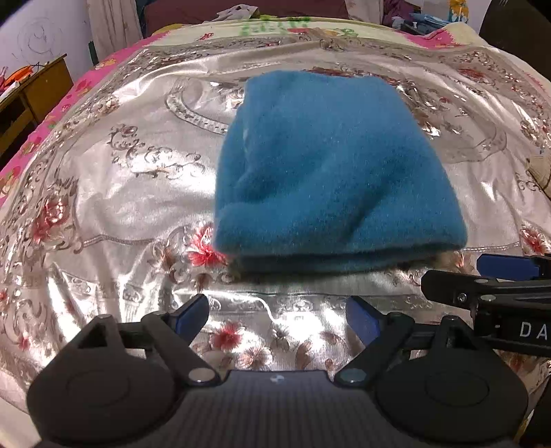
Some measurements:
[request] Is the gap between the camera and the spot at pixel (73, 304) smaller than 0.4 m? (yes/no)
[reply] Yes
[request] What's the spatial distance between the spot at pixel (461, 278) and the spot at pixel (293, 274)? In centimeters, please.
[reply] Close to 13.1 cm.
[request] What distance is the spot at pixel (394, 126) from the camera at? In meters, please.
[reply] Approximately 0.200 m.
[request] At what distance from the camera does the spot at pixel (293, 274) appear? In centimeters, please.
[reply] Estimated at 20.8 cm.
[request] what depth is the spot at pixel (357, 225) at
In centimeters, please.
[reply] About 18.7 cm.
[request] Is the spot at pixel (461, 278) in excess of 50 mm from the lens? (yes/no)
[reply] Yes
